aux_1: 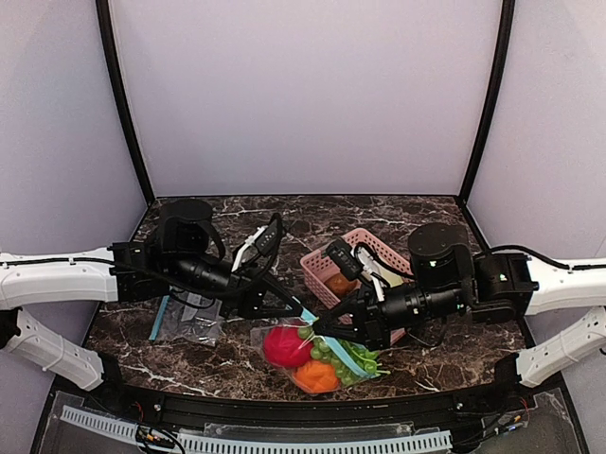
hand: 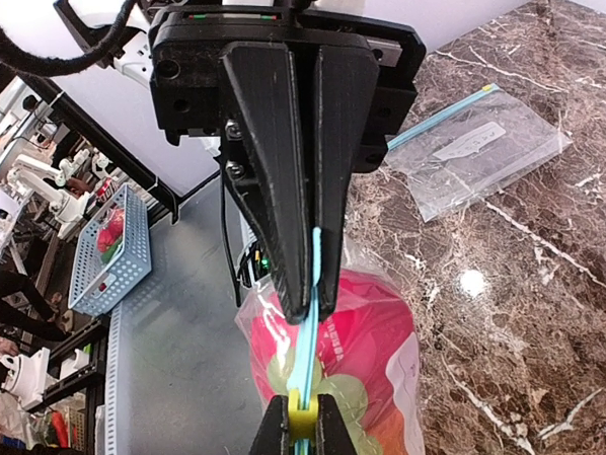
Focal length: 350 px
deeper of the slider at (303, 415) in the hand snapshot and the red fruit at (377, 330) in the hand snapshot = The red fruit
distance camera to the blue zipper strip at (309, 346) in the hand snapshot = 87 mm
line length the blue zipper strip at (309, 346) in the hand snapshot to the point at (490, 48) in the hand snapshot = 663 mm
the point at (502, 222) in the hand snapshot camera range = 347 mm
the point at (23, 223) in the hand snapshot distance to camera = 2808 mm
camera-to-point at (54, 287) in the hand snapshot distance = 2919 mm
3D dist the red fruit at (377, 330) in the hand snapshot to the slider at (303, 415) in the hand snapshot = 48 mm
